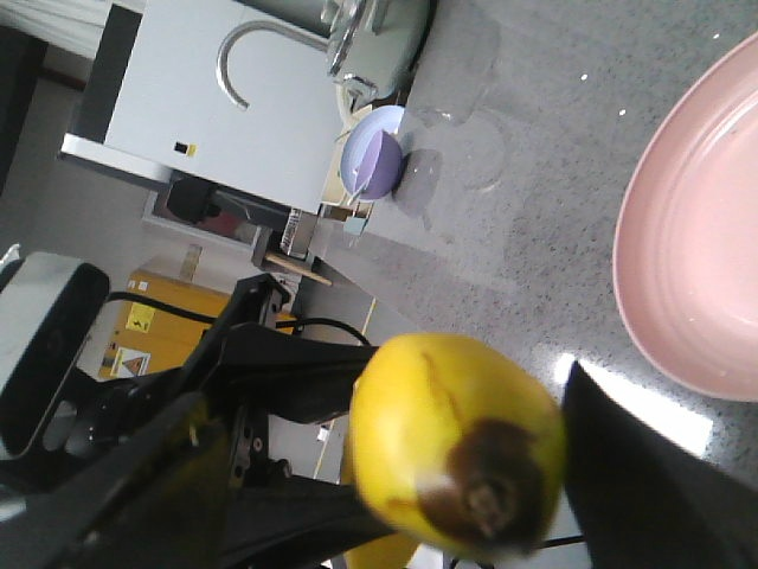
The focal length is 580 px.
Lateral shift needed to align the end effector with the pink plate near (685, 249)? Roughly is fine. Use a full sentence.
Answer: Lining my fingers up with the pink plate takes a sideways move of 7 inches right.
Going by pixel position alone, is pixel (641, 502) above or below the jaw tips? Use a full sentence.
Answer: In the photo, pixel (641, 502) is below the jaw tips.
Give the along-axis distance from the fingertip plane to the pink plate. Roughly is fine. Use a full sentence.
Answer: Projected onto the approach axis, the distance from the fingertips to the pink plate comes to 9 inches.
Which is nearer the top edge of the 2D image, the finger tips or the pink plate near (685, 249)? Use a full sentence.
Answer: The pink plate near (685, 249) is nearer the top of the 2D image than the finger tips.
